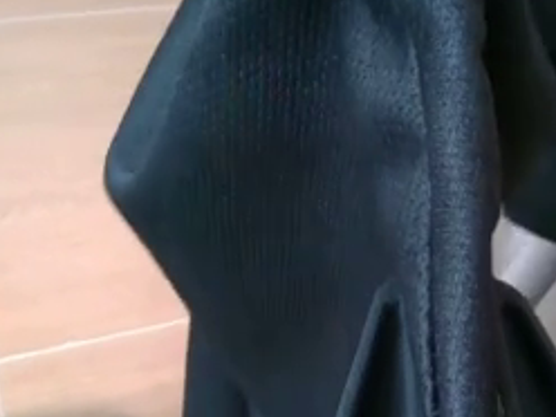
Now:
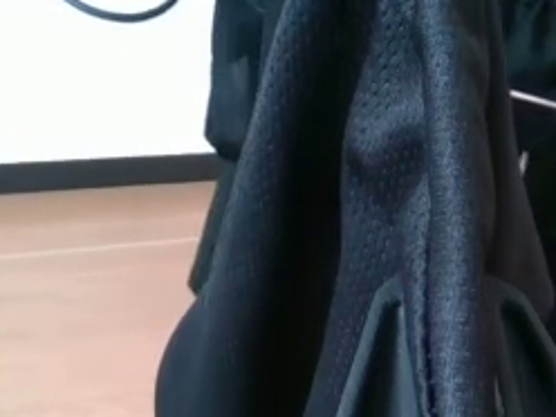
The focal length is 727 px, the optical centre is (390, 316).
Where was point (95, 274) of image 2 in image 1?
[95, 43]
